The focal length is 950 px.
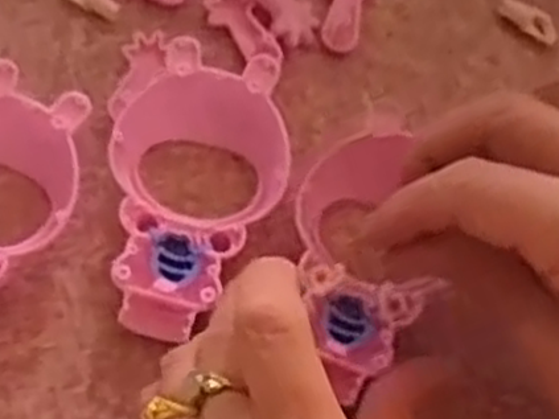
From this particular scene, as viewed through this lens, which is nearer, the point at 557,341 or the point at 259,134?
the point at 557,341

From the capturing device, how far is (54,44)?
36.7 cm

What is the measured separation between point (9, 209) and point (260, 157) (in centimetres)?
9.2

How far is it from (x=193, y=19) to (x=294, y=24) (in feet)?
0.13

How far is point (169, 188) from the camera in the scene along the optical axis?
13.61 inches

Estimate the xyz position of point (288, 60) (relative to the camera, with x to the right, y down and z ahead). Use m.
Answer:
(0.003, -0.057, 0.372)

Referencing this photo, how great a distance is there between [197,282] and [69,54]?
0.11m

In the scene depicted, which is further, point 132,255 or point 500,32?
point 500,32

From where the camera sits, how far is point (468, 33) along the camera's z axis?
1.269 feet

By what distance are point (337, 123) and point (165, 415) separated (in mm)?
141

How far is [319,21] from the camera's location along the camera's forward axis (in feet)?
1.24

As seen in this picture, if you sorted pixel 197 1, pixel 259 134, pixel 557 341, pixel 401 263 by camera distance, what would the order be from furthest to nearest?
1. pixel 197 1
2. pixel 259 134
3. pixel 401 263
4. pixel 557 341

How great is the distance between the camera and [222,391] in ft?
0.86

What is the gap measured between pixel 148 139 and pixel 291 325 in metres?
0.12

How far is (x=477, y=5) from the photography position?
39.1 cm

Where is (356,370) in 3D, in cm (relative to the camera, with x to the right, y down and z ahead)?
(2.5, 5.2, 31.0)

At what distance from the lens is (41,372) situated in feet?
1.04

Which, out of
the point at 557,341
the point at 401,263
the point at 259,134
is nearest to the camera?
the point at 557,341

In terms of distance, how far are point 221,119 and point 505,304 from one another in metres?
0.12

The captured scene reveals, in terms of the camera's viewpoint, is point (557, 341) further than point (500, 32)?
No

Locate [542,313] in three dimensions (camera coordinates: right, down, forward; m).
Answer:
(0.071, 0.029, 0.264)

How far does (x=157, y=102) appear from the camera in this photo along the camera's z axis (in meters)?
0.34

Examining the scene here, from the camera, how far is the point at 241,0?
0.37m
